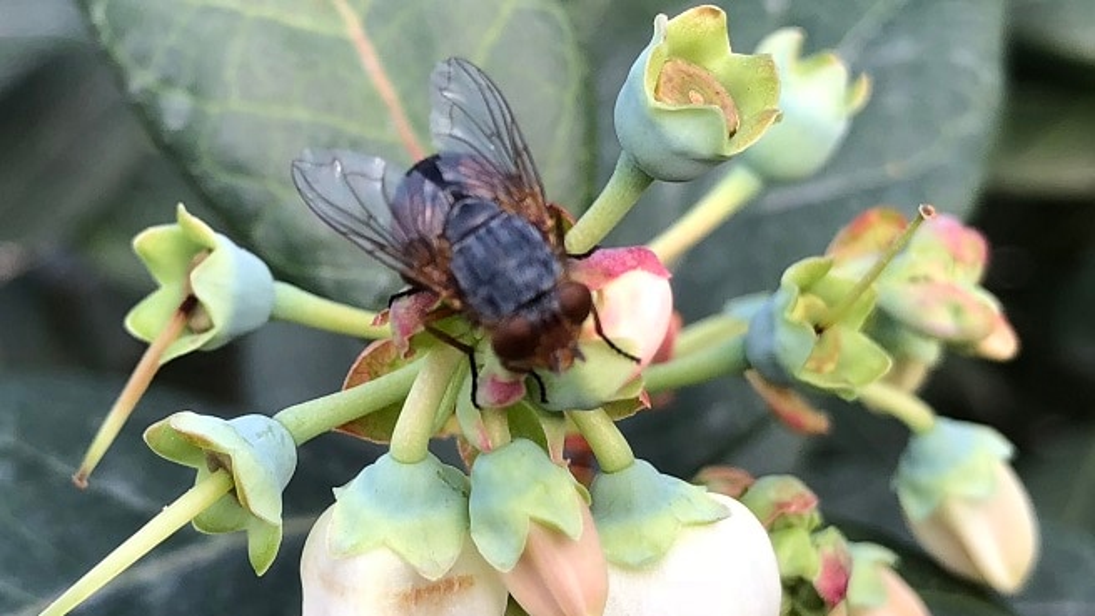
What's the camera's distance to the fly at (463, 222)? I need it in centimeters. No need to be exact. Approximately 6 centimeters
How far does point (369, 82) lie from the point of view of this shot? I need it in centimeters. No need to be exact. Approximately 8 centimeters
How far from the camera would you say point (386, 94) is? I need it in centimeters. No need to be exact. Approximately 8 centimeters
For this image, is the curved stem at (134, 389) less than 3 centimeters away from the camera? No
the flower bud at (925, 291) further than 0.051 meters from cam Yes
